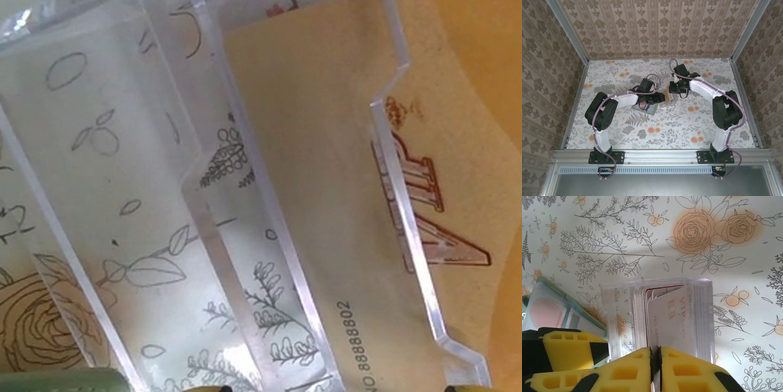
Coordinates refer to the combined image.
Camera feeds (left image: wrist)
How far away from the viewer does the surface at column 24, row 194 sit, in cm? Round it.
10 cm
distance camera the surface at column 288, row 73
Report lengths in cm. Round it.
10 cm
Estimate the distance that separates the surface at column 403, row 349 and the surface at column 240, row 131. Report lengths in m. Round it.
0.06 m
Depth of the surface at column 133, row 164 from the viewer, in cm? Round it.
12 cm
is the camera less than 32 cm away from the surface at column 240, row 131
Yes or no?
yes
